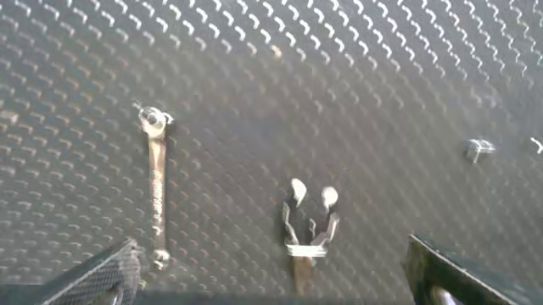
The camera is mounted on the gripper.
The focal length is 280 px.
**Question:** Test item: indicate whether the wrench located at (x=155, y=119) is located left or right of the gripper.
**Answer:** Left, judging by the image.

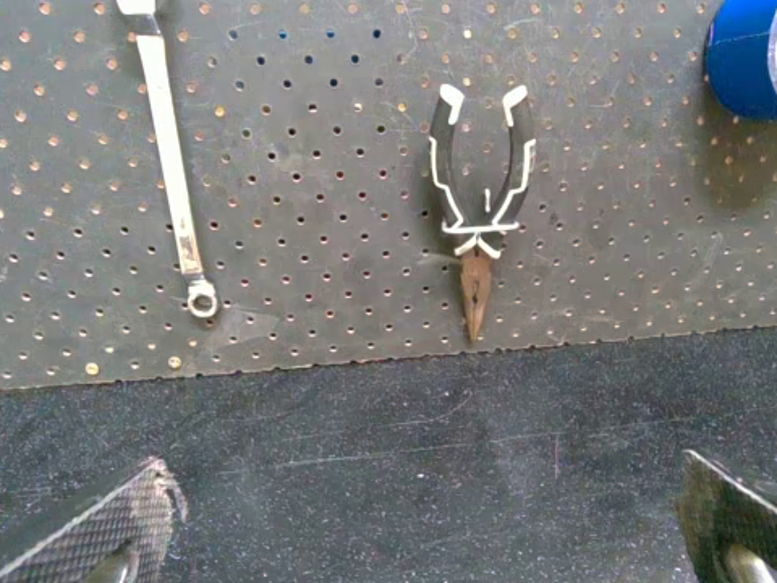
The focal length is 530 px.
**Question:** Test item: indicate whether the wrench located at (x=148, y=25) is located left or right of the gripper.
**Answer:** Left, judging by the image.

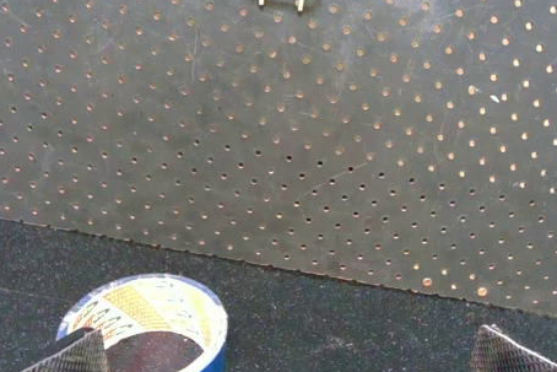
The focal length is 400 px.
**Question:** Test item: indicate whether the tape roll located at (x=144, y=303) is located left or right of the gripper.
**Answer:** Left, judging by the image.

